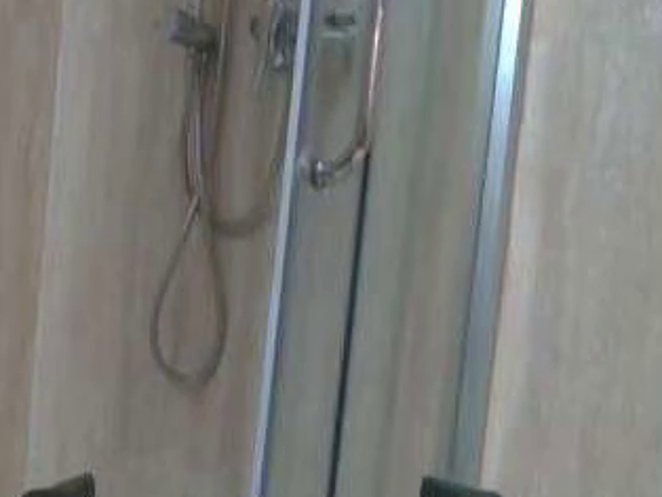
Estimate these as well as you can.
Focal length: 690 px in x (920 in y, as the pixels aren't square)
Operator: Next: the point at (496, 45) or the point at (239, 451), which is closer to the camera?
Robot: The point at (496, 45).
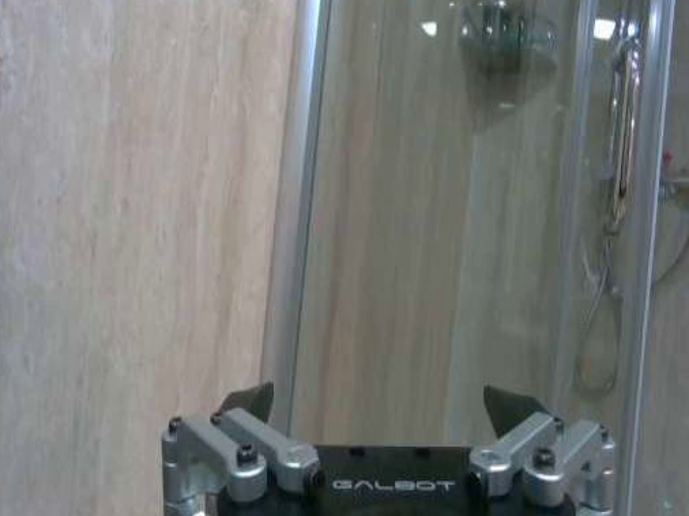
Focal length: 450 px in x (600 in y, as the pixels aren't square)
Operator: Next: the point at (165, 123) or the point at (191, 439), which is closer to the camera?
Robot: The point at (191, 439).
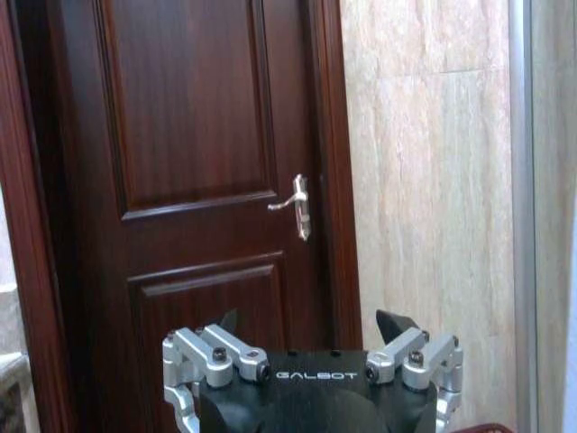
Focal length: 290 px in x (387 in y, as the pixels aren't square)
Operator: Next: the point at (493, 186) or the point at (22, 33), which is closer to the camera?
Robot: The point at (22, 33).
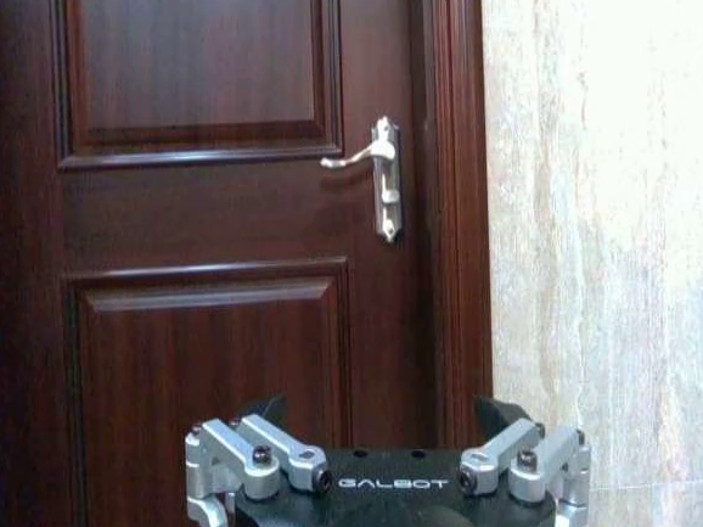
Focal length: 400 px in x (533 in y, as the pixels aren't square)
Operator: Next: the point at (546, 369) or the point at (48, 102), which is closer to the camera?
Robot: The point at (546, 369).
